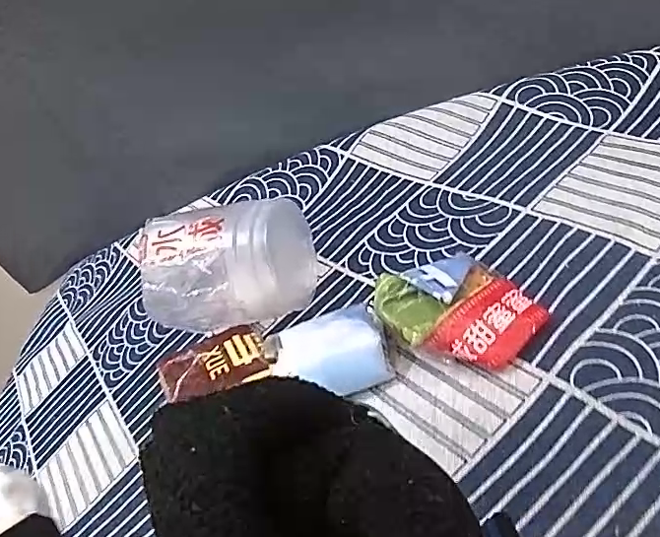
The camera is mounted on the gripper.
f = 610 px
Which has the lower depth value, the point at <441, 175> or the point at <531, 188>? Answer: the point at <531, 188>
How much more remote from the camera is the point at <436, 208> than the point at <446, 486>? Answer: 23.3 cm
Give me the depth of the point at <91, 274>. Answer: 51.1 cm
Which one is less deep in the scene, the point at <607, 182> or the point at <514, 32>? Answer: the point at <607, 182>
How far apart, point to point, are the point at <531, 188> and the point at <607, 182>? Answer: 3.9 cm
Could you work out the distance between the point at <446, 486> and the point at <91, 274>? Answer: 48.3 cm
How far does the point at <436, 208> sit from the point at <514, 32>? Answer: 12.8 cm
